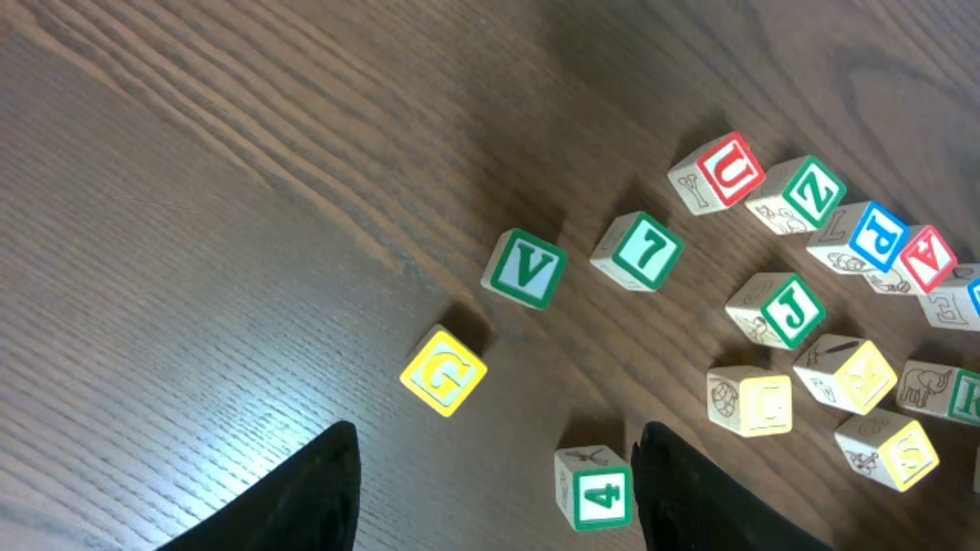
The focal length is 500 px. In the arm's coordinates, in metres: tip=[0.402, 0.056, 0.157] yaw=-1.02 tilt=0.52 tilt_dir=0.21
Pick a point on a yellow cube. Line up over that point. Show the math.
Yellow cube: pixel (444, 374)
Going straight down, the gripper lands at: (435, 357)
Error right in the picture ≈ 0.005 m
Error up in the picture ≈ -0.008 m
Picture right, in the arm's axes = (cos(yaw), sin(yaw)) = (cos(-1.02), sin(-1.02)) = (0.523, -0.852)
Picture up, in the arm's axes = (-sin(yaw), cos(yaw)) = (0.852, 0.523)
Move = error right * picture right + error up * picture up = 0.005 * (0.523, -0.852) + (-0.008) * (0.852, 0.523) = (-0.004, -0.008) m
New position = tip + move = (0.402, 0.056) + (-0.004, -0.008) = (0.398, 0.048) m
Length of the move = sqrt((-0.004)^2 + (-0.008)^2) = 0.009 m
Lined up before the move (within 0.02 m)? 0.009 < 0.02, so yes
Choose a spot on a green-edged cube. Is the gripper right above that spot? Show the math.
Green-edged cube: pixel (637, 251)
Going straight down, the gripper lands at: (435, 357)
Error right in the picture ≈ 0.098 m
Error up in the picture ≈ 0.050 m
Picture right, in the arm's axes = (cos(yaw), sin(yaw)) = (cos(-1.02), sin(-1.02)) = (0.523, -0.852)
Picture up, in the arm's axes = (-sin(yaw), cos(yaw)) = (0.852, 0.523)
Move = error right * picture right + error up * picture up = 0.098 * (0.523, -0.852) + 0.050 * (0.852, 0.523) = (0.094, -0.057) m
New position = tip + move = (0.402, 0.056) + (0.094, -0.057) = (0.496, -0.001) m
Length of the move = sqrt(0.094^2 + (-0.057)^2) = 0.110 m
Lined up (within 0.02 m)? 0.110 >= 0.02, so no
